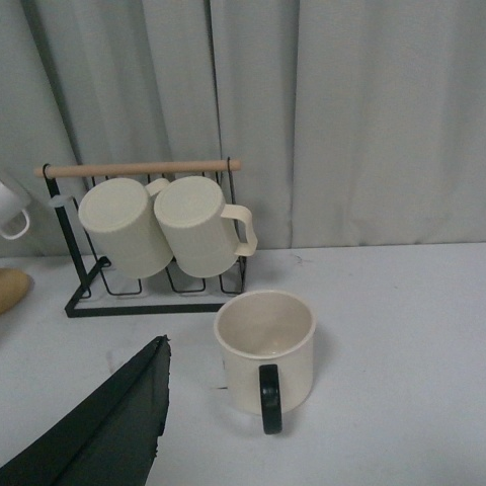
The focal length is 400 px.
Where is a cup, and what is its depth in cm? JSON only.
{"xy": [263, 328], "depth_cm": 43.5}
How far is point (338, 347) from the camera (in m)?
0.459
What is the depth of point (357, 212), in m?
0.605
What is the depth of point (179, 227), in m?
0.415
